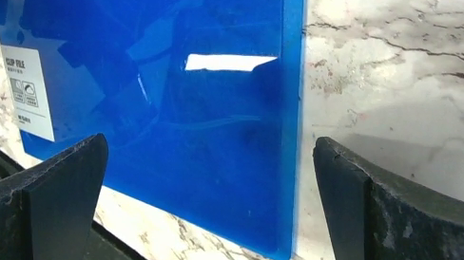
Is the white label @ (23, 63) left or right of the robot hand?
Left.
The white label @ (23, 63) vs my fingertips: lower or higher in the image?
Higher.
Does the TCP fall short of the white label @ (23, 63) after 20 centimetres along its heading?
No.
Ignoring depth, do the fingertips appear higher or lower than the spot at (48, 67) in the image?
Lower.
